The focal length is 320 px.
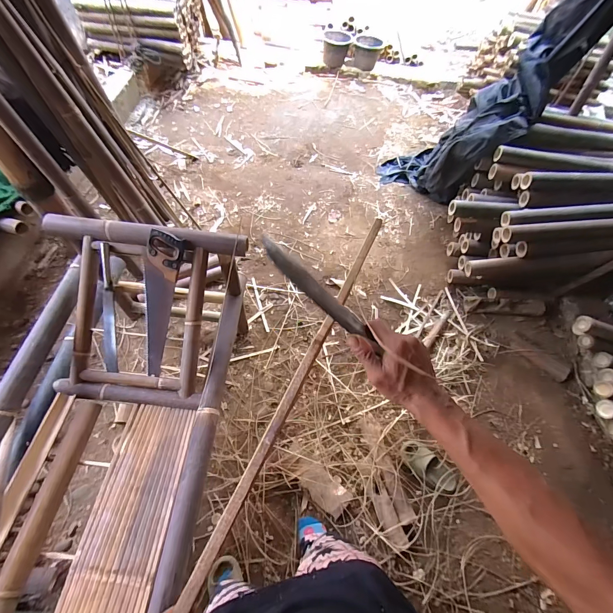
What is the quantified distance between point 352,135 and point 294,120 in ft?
1.539

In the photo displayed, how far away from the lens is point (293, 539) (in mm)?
1121

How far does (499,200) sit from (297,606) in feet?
5.620

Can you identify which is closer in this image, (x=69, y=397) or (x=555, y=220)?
(x=69, y=397)

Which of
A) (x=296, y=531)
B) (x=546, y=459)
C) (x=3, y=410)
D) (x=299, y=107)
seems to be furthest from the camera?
(x=299, y=107)

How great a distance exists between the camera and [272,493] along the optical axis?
1.191m

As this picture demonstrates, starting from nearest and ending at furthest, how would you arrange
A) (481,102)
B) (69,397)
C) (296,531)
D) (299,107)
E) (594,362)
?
(69,397)
(296,531)
(594,362)
(481,102)
(299,107)

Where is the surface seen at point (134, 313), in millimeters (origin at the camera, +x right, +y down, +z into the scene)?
(-794, 30, 1473)

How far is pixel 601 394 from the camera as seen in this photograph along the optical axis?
4.278ft

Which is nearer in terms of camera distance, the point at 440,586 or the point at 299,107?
the point at 440,586

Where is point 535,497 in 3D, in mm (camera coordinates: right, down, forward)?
(224, 187, 312)

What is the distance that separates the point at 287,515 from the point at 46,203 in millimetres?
1591

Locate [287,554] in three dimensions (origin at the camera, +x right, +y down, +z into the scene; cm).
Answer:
(-6.5, 85.3, 109.8)

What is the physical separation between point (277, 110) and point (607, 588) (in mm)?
2890

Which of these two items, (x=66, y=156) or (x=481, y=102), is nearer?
(x=66, y=156)

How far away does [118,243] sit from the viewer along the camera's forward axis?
1.025 meters

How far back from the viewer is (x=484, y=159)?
1.576 meters

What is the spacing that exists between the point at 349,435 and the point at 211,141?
2.151m

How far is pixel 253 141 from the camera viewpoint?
7.556 ft

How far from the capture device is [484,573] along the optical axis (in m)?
1.098

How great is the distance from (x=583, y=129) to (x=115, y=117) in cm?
233.6

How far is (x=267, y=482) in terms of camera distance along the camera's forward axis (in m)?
1.207

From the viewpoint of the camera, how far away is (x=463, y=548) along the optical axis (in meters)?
1.138
